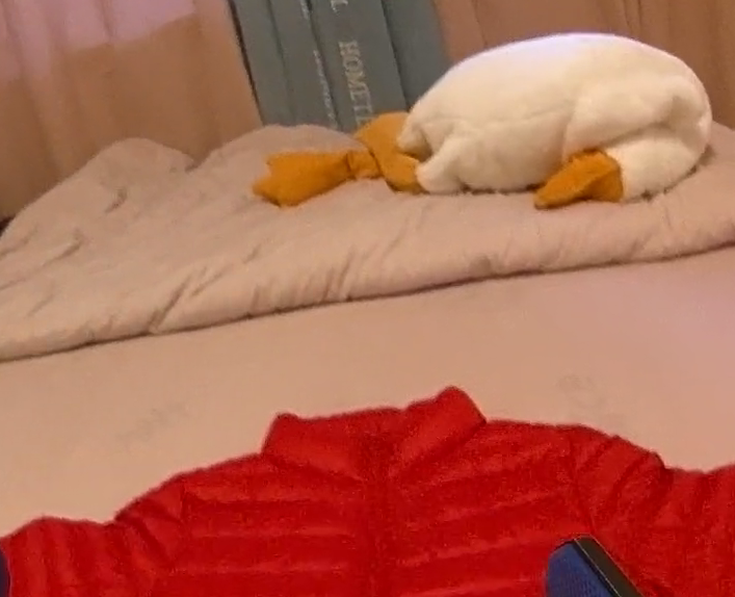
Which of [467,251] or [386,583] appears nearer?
[386,583]

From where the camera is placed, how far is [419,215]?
0.842 m

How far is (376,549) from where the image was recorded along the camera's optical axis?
41.5 cm

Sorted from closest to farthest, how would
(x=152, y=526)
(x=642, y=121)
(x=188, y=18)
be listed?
(x=152, y=526) < (x=642, y=121) < (x=188, y=18)

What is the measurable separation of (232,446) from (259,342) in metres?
0.198

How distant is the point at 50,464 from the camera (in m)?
0.606

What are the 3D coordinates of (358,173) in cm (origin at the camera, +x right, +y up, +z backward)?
(-1.3, 21.6, -109.4)

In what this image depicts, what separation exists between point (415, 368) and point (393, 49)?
954 millimetres

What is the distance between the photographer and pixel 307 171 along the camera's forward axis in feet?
3.468

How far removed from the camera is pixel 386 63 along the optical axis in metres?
1.375

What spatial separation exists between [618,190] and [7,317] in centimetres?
89.2

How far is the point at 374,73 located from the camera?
1.392 meters

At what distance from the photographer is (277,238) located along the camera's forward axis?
0.881 m

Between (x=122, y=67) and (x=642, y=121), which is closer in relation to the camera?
(x=642, y=121)

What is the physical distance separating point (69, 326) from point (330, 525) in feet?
1.907

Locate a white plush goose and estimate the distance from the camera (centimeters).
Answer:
(563, 132), 80.9 centimeters

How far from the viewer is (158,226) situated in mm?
1073

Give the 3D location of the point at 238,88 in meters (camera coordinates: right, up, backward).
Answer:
(-0.283, 0.483, -1.394)
